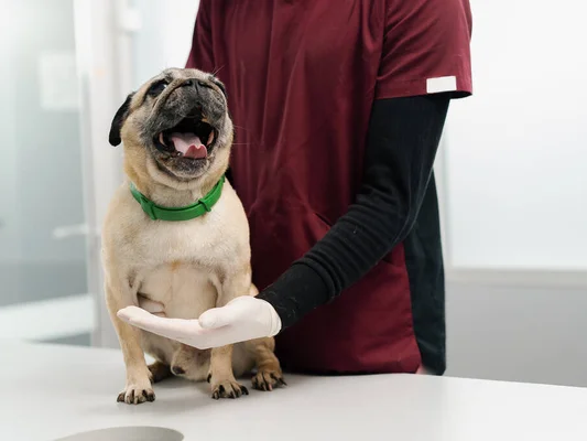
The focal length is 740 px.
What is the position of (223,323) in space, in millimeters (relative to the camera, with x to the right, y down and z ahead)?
(-85, 125, 902)

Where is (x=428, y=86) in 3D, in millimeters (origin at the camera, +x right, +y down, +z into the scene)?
(198, -196, 1091)

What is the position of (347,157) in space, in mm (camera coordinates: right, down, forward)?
(86, -101, 1186)

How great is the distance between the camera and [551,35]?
2.33 meters

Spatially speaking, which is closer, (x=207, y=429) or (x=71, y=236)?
(x=207, y=429)

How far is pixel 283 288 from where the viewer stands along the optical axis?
103cm

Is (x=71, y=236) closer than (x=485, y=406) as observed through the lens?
No

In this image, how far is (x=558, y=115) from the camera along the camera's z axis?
2335 millimetres

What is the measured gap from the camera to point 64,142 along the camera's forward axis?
10.9 ft

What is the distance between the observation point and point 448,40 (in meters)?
1.09

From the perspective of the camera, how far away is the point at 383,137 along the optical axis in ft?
3.65

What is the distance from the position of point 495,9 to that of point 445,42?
147cm

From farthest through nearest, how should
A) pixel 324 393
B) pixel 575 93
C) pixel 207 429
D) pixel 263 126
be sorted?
pixel 575 93
pixel 263 126
pixel 324 393
pixel 207 429

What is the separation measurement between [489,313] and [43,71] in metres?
2.17

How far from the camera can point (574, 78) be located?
2298mm

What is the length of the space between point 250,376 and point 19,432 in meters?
0.39

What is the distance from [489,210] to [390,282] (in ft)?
4.68

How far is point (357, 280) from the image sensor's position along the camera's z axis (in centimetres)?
112

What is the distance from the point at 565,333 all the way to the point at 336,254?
1482 mm

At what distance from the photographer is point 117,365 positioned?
52.5 inches

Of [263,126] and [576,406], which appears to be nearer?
[576,406]

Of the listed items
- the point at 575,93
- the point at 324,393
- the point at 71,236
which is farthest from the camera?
the point at 71,236

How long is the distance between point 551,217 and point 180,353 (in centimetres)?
160
